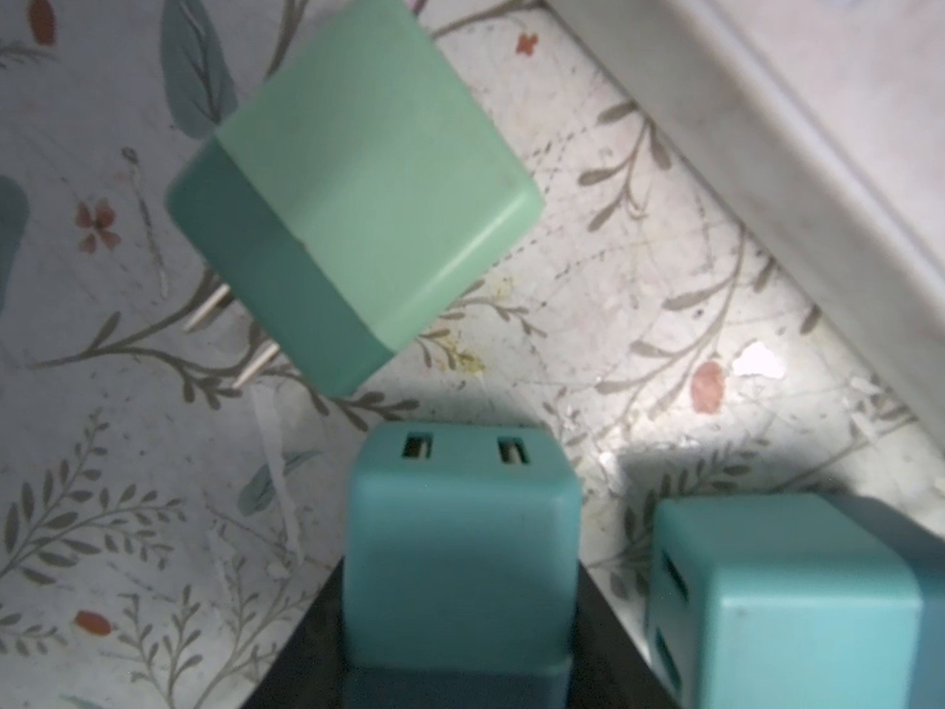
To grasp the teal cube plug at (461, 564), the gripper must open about 38 mm.
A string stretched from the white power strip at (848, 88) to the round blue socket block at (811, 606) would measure 73 mm.
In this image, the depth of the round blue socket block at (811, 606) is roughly 69 mm.
